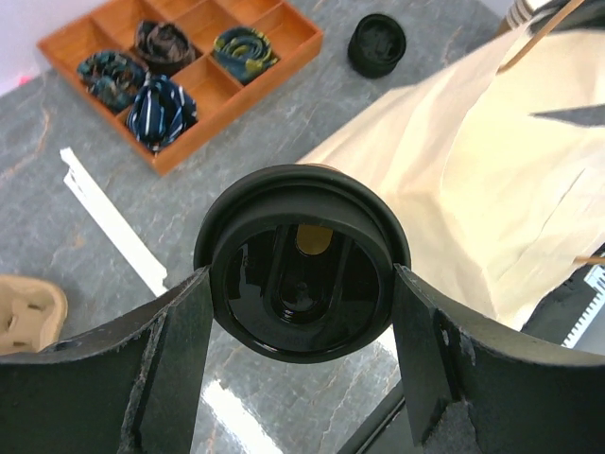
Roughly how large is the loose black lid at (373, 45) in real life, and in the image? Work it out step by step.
Actual size ~ 8.7 cm
Edges: (353, 35), (400, 58)
Size in the image = sqrt((400 - 353)**2 + (58 - 35)**2) = 52 px
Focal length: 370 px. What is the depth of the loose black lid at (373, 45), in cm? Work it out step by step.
Distance from the camera = focal length * actual size / size in the image = 370 * 8.7 / 52 = 61.9 cm
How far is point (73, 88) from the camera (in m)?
0.572
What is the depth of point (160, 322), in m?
0.092
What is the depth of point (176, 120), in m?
0.517
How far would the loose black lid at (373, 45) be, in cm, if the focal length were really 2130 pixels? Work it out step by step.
Distance from the camera = focal length * actual size / size in the image = 2130 * 8.7 / 52 = 356.4 cm
